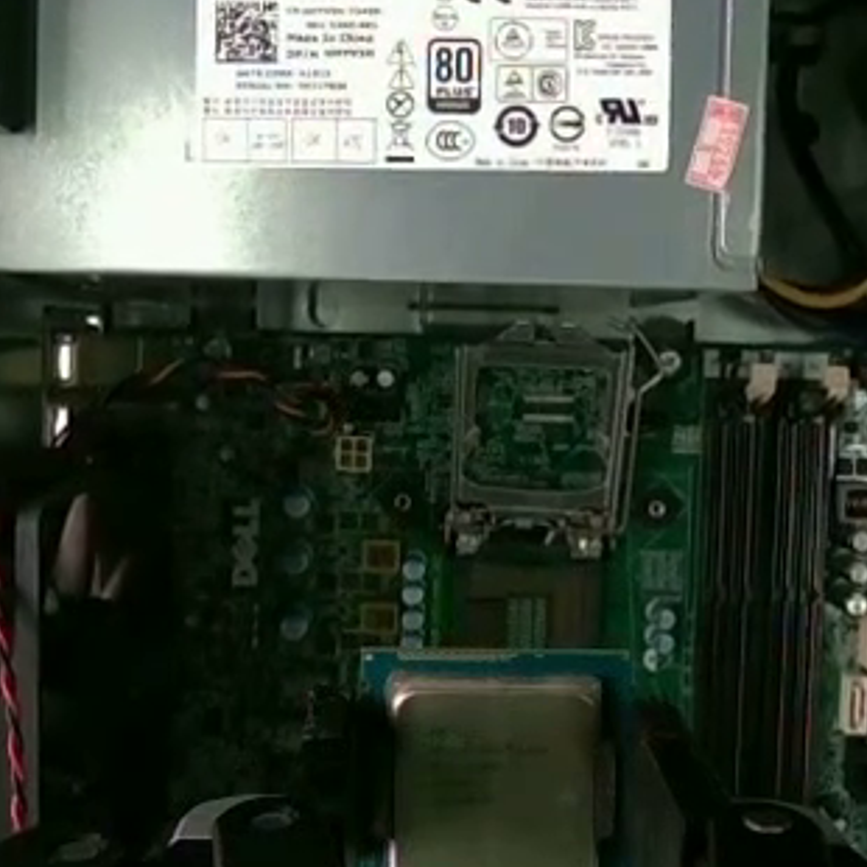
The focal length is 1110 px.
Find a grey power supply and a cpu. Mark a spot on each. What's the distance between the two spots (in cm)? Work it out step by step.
Grey power supply: at (401, 32), depth ≈ 18.1 cm
Cpu: at (493, 773), depth ≈ 15.5 cm
Difference in the image plane ≈ 11.3 cm
Depth difference = 18.1 - 15.5 = 2.6 cm
Straight-line distance = sqrt(difference in the image plane^2 + depth difference^2) = sqrt(11.3^2 + 2.6^2) = 11.6 cm
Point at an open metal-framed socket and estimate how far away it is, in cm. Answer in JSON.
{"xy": [538, 443], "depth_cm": 32.6}
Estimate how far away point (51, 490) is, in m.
0.199
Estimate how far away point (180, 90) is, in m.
0.181
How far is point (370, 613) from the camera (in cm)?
32.3
